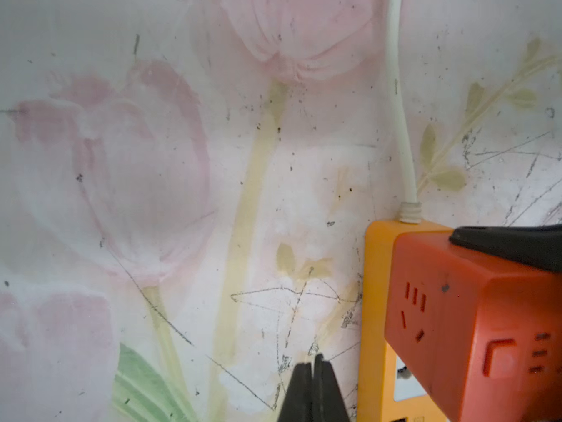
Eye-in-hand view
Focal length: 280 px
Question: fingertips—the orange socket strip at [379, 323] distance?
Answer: 8 centimetres.

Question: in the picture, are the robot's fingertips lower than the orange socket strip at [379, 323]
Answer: Yes.

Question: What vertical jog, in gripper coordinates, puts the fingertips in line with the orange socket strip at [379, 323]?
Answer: Down: 4 centimetres.

